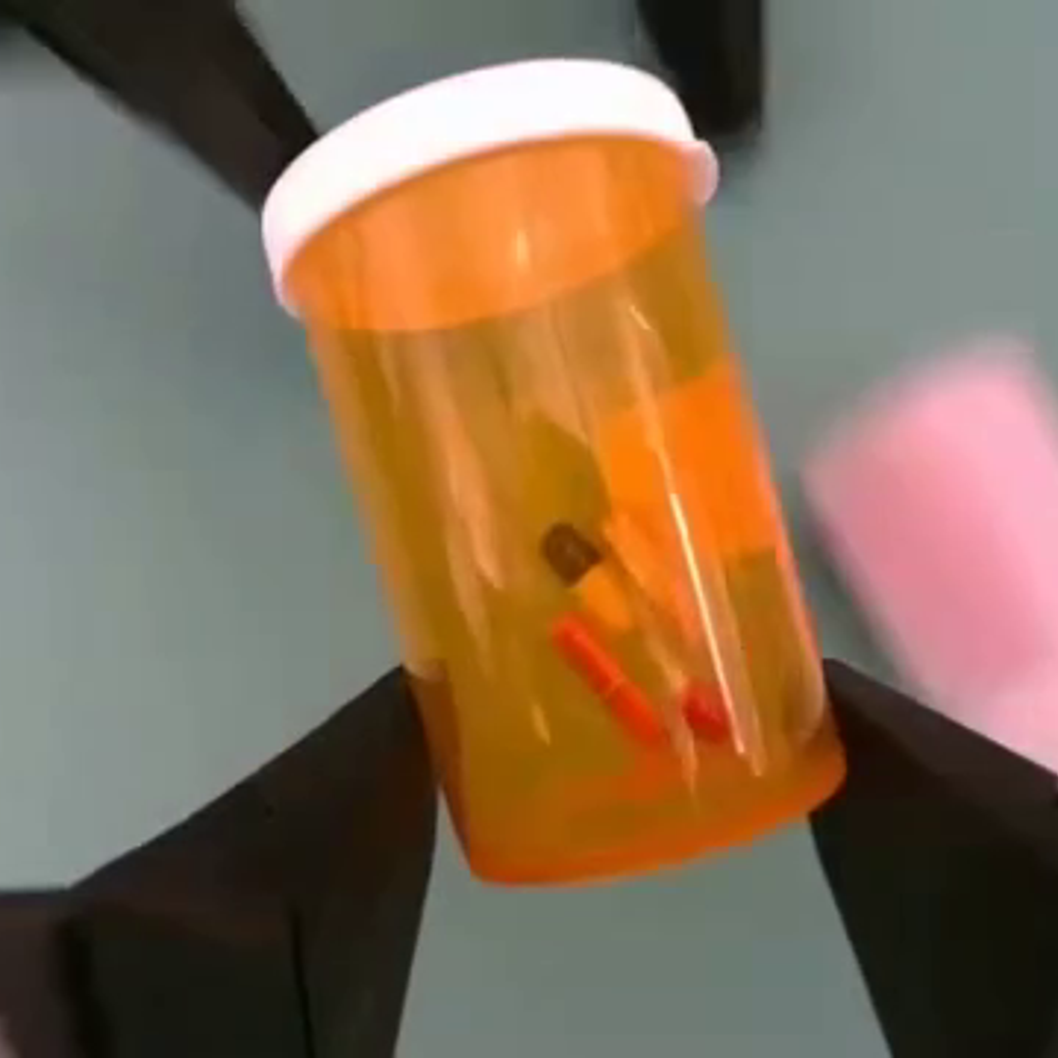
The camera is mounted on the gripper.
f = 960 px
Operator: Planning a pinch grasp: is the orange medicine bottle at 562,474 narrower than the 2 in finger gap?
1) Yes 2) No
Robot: 1)
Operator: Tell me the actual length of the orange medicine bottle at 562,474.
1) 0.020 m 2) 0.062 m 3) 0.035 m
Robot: 2)
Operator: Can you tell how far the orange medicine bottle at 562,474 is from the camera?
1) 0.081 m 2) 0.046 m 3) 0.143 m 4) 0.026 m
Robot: 1)
